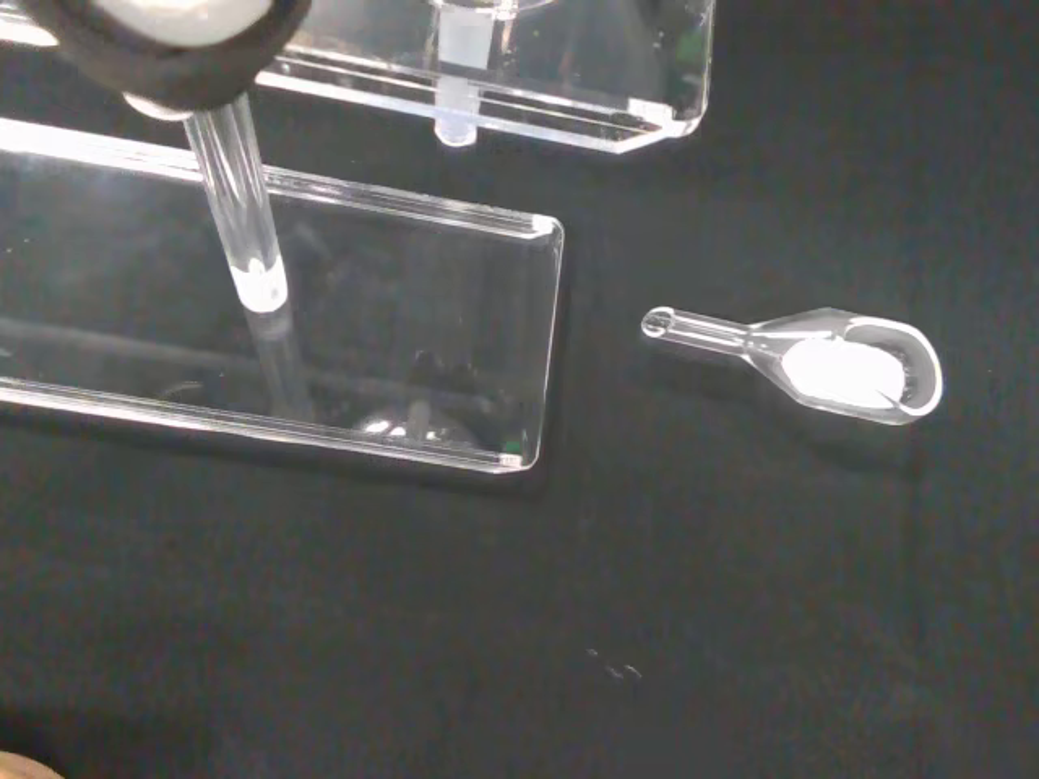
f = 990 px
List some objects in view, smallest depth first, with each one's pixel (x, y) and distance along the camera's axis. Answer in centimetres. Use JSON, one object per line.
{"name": "clear glass tube", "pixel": [465, 39], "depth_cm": 16.4}
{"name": "clear glass weighing funnel", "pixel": [603, 75], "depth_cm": 16.5}
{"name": "clear glass tube", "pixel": [223, 140], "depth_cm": 24.1}
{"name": "white powder", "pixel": [260, 289], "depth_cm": 31.7}
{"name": "clear glass weighing funnel", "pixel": [418, 328], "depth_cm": 34.3}
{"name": "white powder", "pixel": [841, 370], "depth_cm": 35.0}
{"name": "clear glass weighing funnel", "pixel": [880, 370], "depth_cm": 35.2}

